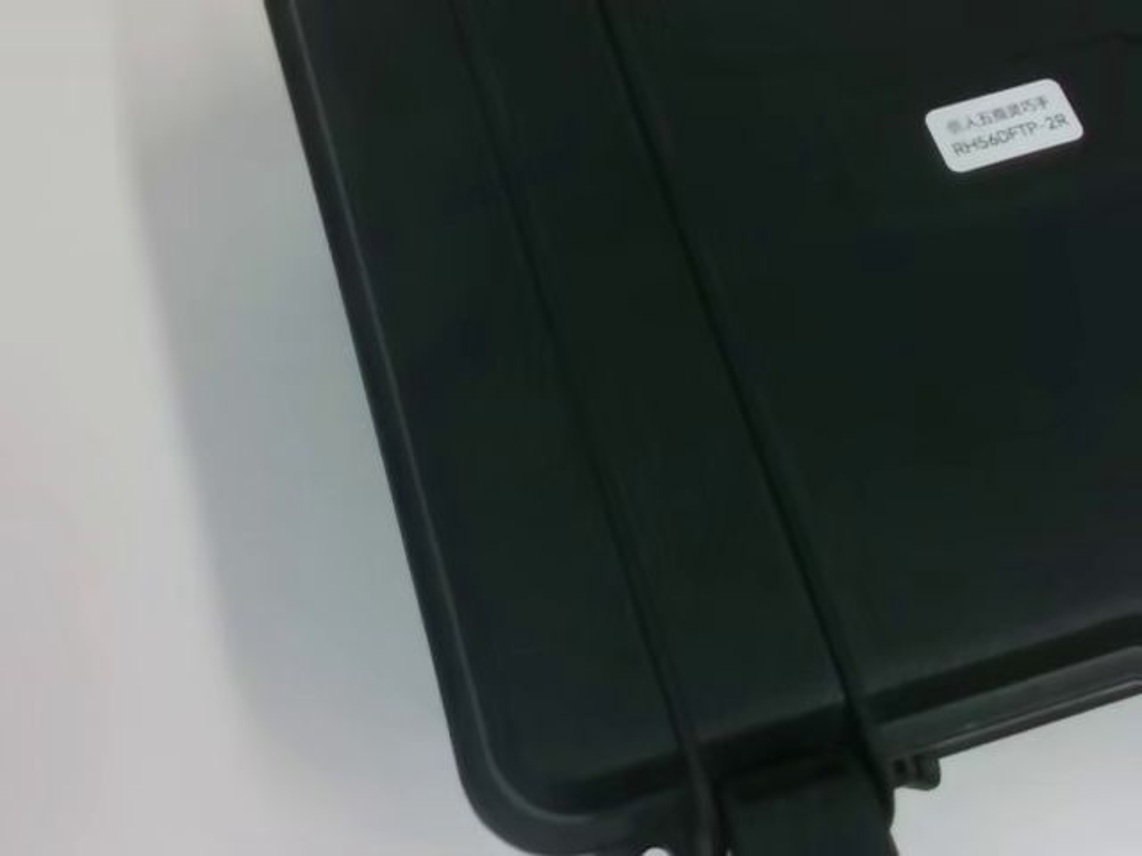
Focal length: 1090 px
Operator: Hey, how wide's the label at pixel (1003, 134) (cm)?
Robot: 1.4 cm
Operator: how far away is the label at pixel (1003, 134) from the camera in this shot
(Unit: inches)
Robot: 8.4 in
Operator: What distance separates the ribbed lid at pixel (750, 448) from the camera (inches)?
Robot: 7.7 in
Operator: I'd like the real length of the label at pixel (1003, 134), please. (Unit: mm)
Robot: 28 mm
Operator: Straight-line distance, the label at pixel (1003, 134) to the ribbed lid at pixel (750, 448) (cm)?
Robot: 8.2 cm
